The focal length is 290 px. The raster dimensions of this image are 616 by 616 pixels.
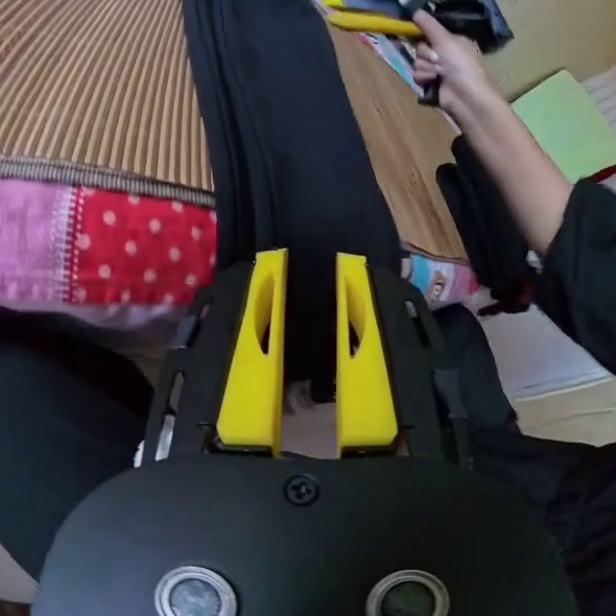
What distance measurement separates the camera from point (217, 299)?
0.097 meters

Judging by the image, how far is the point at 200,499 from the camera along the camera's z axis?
50 mm

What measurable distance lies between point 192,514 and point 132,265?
112 mm

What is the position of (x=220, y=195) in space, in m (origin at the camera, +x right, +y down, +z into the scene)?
(-0.046, -0.057, 0.142)

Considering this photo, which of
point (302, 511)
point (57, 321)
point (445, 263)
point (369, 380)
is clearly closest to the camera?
point (302, 511)

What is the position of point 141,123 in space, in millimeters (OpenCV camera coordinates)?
(-95, -98, 128)

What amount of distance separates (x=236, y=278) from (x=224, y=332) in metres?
0.025

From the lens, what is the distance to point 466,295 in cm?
45.4

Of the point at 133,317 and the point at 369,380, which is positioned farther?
the point at 133,317

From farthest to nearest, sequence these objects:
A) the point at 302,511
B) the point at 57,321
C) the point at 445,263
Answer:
the point at 445,263, the point at 57,321, the point at 302,511

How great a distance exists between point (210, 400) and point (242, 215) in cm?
11.1

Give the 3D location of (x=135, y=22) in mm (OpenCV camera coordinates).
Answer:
(-140, -213, 133)

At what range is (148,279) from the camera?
0.429 ft

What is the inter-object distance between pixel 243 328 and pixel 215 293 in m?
0.019

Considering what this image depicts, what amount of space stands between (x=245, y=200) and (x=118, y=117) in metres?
0.089

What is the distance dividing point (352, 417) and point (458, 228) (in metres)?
0.502

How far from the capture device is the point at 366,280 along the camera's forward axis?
0.106 meters

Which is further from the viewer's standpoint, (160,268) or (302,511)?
(160,268)

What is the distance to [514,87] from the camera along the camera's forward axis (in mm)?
1253

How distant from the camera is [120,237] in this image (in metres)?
0.116

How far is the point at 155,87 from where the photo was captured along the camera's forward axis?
0.450 ft

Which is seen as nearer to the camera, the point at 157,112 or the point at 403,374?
the point at 403,374

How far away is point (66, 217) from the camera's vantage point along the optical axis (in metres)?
0.099
